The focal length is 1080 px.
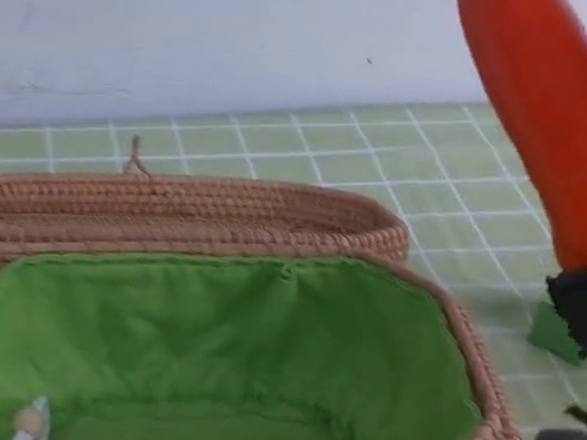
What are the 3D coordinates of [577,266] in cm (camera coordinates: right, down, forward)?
(7.1, 1.2, 28.4)

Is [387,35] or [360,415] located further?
[387,35]

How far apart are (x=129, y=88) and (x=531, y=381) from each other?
0.367m

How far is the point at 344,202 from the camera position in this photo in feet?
2.068

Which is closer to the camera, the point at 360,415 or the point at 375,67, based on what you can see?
the point at 360,415

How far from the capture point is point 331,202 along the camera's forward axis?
633 millimetres

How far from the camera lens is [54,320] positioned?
19.73 inches

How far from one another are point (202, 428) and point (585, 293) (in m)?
0.297

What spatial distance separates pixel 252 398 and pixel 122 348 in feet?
0.245

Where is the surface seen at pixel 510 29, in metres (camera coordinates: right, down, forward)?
(0.052, -0.046, 0.269)

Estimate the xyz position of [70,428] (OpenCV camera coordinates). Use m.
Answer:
(-0.108, 0.101, 0.518)

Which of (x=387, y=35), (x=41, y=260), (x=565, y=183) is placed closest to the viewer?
(x=565, y=183)

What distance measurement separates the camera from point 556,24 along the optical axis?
0.268 m

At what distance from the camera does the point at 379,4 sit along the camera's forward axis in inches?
32.75

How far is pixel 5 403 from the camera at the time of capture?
0.505 meters

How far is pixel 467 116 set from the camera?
900 millimetres

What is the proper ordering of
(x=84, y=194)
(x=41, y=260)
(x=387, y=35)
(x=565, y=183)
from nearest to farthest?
(x=565, y=183) → (x=41, y=260) → (x=84, y=194) → (x=387, y=35)

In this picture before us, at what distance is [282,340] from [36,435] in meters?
0.127

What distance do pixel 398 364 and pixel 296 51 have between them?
39.7 cm

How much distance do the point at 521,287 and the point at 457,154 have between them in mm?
159

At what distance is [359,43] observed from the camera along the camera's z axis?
85.1 centimetres

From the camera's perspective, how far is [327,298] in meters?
0.516

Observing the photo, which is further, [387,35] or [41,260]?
[387,35]
